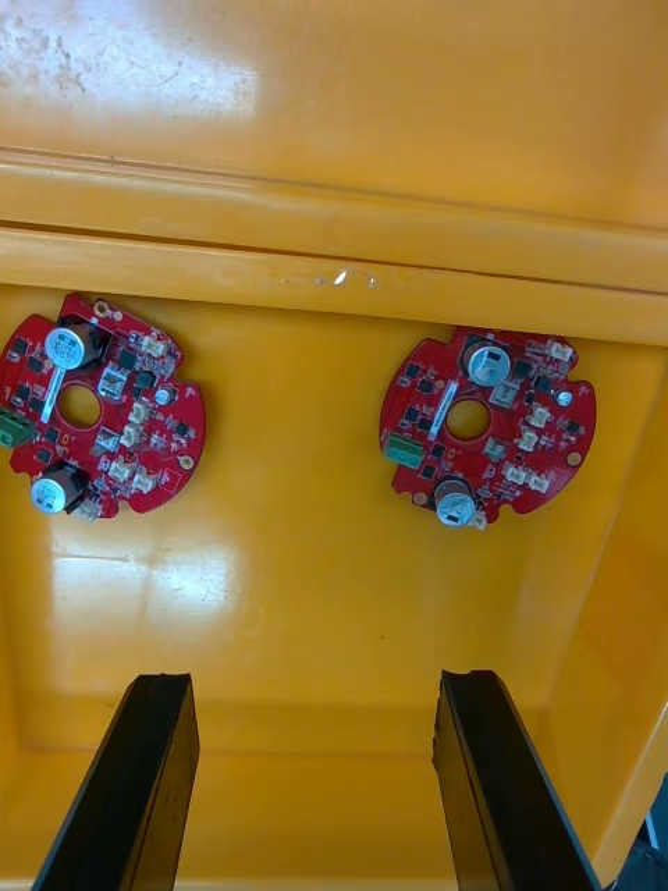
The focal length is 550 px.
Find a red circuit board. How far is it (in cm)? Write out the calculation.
Pixel: (536, 379)
Opposite edges: (380, 420), (592, 437)
Size in pixels = √((592 − 380)² + (437 − 420)²) = 213 px
Actual size ≈ 9.2 cm
Depth = focal length × actual size ÷ size in pixels = 550 × 9.2 ÷ 213 = 23.8 cm
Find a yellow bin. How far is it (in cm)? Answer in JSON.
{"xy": [258, 227], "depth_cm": 15.2}
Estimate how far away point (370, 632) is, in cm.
28.9
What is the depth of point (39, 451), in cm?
23.3
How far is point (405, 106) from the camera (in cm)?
19.7
